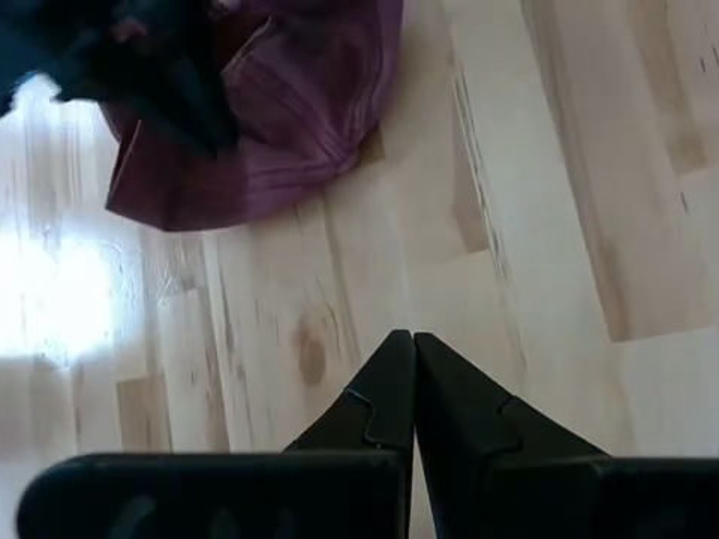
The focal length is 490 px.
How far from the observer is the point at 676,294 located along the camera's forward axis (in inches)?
8.23

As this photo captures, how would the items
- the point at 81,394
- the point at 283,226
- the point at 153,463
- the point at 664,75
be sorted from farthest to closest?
the point at 81,394 → the point at 283,226 → the point at 664,75 → the point at 153,463

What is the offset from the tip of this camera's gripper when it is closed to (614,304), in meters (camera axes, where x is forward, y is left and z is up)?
(0.110, -0.104, 0.004)

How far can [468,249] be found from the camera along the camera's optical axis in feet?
0.816

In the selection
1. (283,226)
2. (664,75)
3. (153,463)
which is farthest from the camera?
(283,226)

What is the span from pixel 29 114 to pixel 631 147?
0.441 m

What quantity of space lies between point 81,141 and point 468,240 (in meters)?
0.307

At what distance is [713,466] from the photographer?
35 millimetres

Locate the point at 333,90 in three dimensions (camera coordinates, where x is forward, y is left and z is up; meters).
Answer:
(0.268, 0.014, 0.098)

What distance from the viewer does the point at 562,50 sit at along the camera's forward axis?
0.785 feet

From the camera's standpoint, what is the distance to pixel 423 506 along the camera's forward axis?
0.246 m

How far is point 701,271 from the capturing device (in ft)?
0.675

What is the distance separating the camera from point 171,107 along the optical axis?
9.88 inches

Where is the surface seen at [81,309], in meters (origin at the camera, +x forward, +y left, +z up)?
(0.357, 0.201, -0.029)

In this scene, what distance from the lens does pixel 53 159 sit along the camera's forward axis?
38.6cm

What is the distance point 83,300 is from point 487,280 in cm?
28.9

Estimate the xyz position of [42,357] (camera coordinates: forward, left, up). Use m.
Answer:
(0.369, 0.237, -0.066)

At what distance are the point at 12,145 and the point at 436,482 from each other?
462 millimetres

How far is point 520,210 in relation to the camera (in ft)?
0.788

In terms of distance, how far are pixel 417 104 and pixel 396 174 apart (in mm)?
41

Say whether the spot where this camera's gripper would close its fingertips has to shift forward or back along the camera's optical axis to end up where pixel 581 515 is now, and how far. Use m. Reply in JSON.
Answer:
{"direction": "back", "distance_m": 0.070}

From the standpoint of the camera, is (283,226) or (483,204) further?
(283,226)

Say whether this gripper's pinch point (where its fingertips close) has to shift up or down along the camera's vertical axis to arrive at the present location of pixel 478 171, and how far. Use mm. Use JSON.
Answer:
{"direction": "up", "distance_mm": 71}

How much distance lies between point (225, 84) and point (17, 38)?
104mm

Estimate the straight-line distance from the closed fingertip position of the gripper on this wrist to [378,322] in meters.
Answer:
0.156

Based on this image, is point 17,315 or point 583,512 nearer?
point 583,512

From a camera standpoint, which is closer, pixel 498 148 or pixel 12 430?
pixel 498 148
